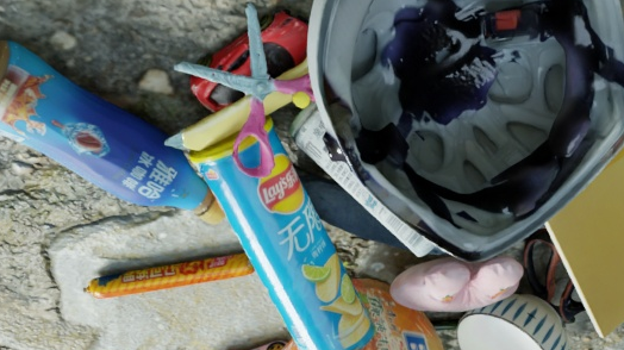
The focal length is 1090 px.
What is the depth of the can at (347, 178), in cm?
86.7
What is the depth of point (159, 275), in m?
0.990
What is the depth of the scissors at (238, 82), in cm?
81.0
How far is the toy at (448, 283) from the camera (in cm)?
100.3
